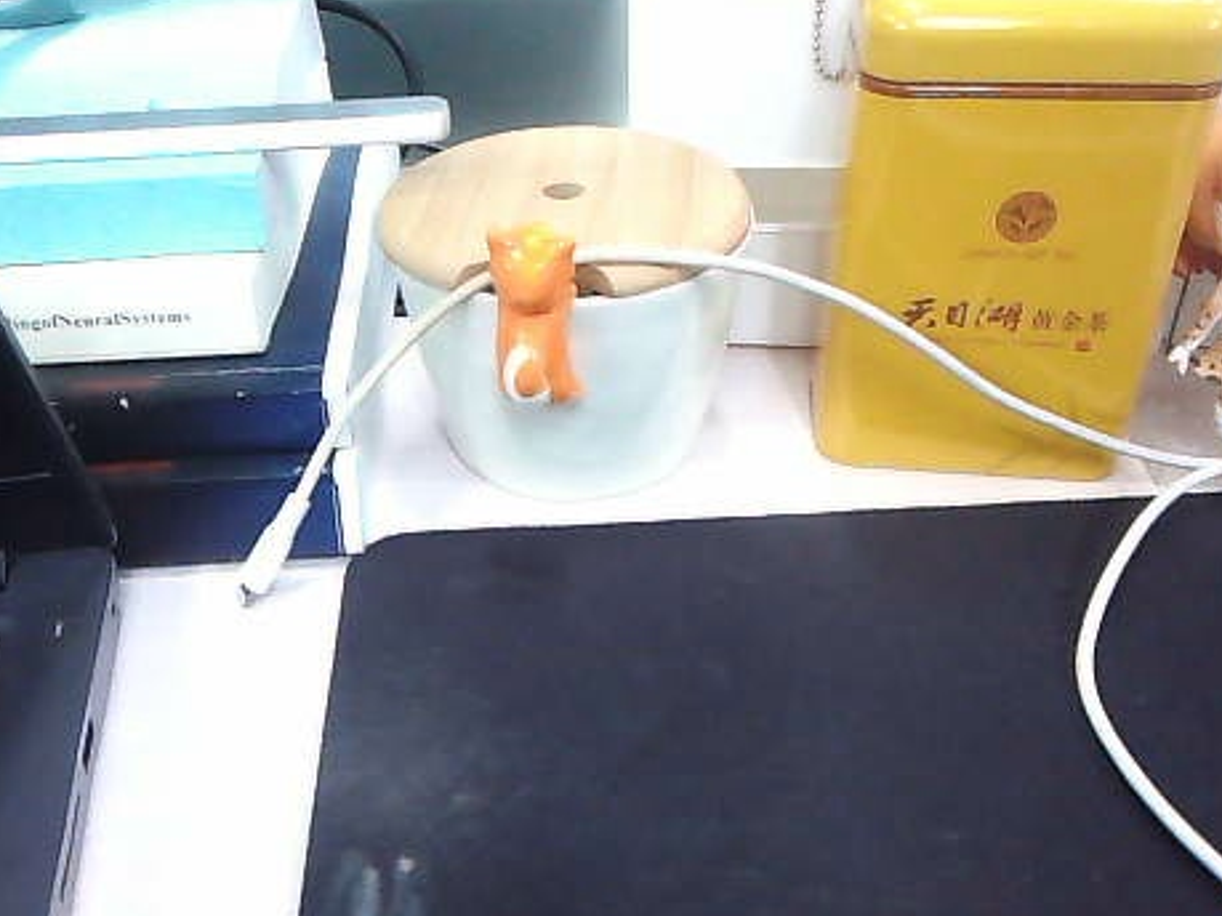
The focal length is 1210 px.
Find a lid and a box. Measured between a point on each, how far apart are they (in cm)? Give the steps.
Lid: at (605, 185), depth ≈ 34.0 cm
Box: at (1036, 86), depth ≈ 29.0 cm
Offset in the image plane ≈ 10.0 cm
Depth offset = 34.0 − 29.0 = 5.0 cm
Total distance = √(offset in the image plane² + depth offset²) = √(10.0² + 5.0²) = 11.2 cm
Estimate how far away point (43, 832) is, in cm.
24.8
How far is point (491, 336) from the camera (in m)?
0.31
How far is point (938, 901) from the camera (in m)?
0.24
